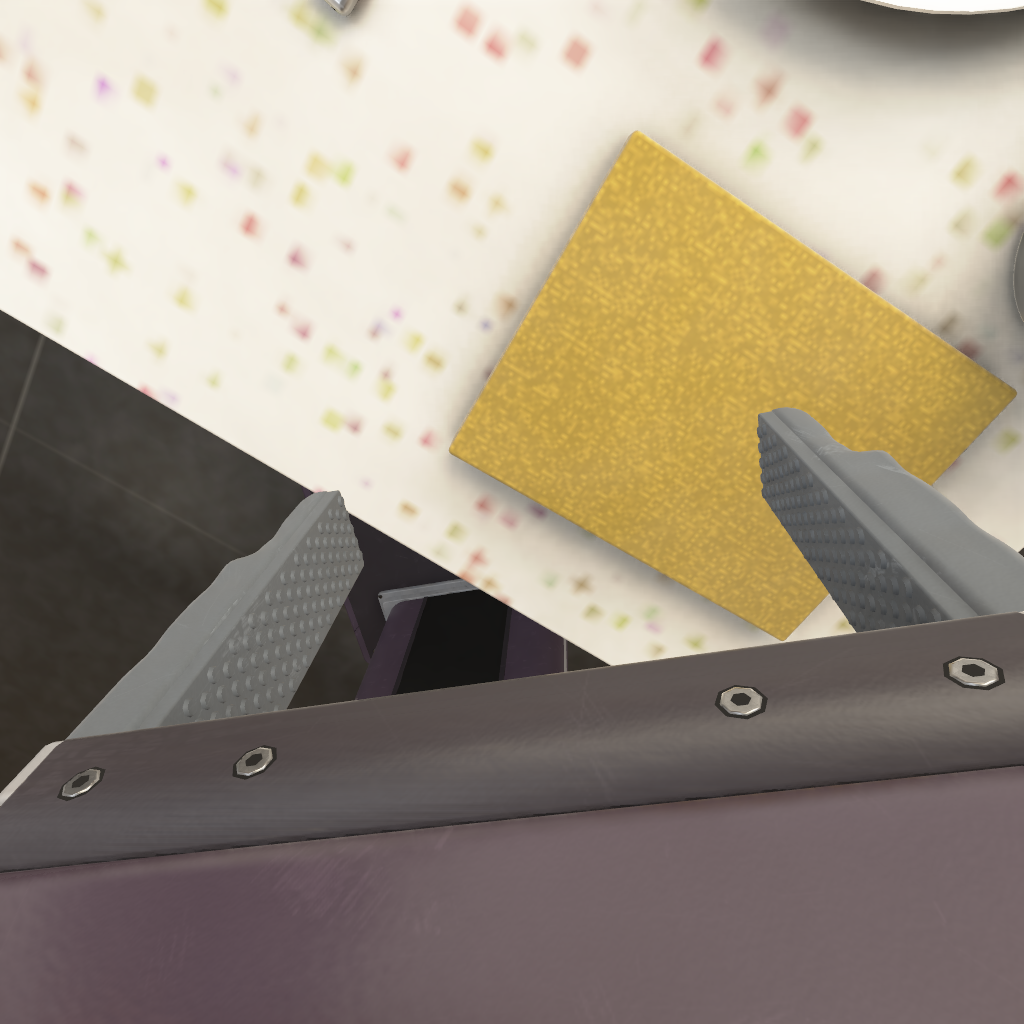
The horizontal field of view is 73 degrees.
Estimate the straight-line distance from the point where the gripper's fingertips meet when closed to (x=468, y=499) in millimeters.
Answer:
138

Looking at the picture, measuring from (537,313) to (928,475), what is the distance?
17.4 centimetres

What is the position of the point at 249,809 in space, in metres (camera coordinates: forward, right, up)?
(0.067, -0.025, -0.029)

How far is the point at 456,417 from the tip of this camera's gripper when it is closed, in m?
0.129

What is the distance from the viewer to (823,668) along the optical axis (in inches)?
2.66

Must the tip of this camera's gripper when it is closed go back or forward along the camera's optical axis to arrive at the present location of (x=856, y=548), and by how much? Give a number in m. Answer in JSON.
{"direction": "back", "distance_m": 0.068}

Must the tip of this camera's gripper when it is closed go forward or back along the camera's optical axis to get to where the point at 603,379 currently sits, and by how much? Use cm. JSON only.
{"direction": "forward", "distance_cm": 8.9}

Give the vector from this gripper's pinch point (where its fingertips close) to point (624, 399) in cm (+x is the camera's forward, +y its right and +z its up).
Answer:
(9.2, 3.6, 4.0)

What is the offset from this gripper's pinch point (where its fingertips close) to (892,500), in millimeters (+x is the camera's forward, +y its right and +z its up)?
(-70, 54, -3)

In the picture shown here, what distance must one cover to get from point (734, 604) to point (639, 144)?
0.194 m

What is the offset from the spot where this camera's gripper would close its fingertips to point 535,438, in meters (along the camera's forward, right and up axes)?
(0.102, 0.000, 0.026)

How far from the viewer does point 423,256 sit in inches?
10.90

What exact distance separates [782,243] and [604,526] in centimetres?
13.0

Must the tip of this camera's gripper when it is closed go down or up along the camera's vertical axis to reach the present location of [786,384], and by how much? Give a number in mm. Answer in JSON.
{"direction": "up", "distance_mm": 45}

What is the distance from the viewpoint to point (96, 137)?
266 mm

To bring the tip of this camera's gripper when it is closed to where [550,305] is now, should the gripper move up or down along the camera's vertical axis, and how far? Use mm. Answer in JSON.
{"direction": "up", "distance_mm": 74}

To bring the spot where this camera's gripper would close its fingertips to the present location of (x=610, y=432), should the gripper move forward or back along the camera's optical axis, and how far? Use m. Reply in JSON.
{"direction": "forward", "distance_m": 0.098}

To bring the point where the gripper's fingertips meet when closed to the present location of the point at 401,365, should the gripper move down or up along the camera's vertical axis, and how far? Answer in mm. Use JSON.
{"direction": "up", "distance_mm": 58}

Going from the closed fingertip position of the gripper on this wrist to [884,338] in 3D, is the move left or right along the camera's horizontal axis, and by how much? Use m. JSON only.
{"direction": "right", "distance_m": 0.132}

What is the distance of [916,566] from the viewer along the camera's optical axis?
0.325 ft
